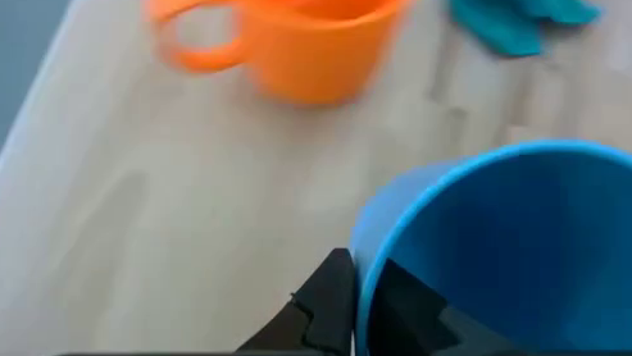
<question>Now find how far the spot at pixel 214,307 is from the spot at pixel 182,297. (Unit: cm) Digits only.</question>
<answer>1.8</answer>
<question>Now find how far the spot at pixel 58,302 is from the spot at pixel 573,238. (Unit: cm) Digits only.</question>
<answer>23.2</answer>
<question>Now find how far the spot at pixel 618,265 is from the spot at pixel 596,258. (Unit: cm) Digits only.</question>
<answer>0.5</answer>
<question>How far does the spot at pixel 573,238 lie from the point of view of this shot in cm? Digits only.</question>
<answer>11.4</answer>
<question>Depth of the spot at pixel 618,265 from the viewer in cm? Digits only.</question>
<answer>10.6</answer>
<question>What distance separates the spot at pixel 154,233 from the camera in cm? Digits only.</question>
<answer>22.2</answer>
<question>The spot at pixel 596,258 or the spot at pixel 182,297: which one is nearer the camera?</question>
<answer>spot at pixel 596,258</answer>
